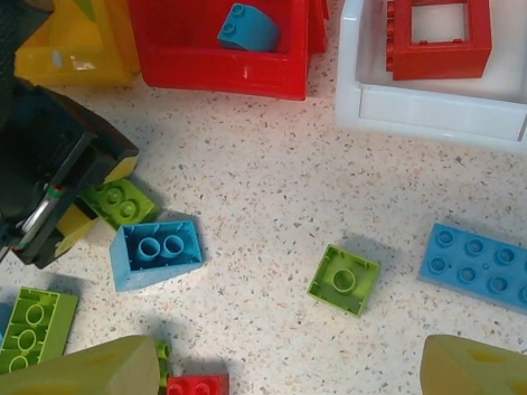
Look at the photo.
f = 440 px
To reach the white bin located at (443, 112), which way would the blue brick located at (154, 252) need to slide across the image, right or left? right
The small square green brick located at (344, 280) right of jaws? yes
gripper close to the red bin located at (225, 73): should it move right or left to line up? left
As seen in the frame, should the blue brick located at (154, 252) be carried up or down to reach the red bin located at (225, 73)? up
